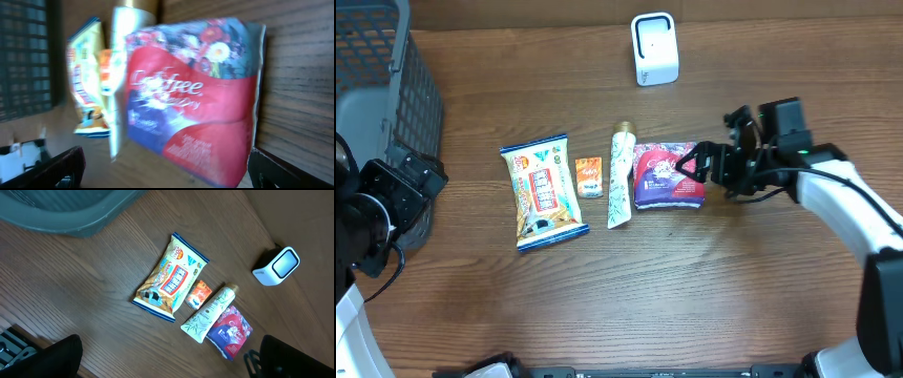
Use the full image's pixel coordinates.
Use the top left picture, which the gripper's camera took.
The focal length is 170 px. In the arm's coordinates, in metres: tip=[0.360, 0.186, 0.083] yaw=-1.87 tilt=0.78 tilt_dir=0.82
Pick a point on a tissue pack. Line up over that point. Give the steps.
Tissue pack: pixel (192, 98)
Spot straight below the gripper: (200, 137)
Gap right in the image ≈ -0.006 m
Gap up in the image ≈ 0.027 m
Image right, in the arm's axes = (cos(yaw), sin(yaw)) = (cos(-1.87), sin(-1.87)) = (-0.295, -0.956)
Image up, in the arm's axes = (-sin(yaw), cos(yaw)) = (0.956, -0.295)
Move = gap right × image right + gap up × image up = -0.006 × (-0.295, -0.956) + 0.027 × (0.956, -0.295) = (0.028, -0.002) m
Goal = tip + move = (0.360, 0.186) + (0.028, -0.002) = (0.388, 0.184) m
Length of the move = √(0.028² + (-0.002)²) = 0.028 m
Lined up already (within 0.02 m)? 0.028 ≥ 0.02, so no
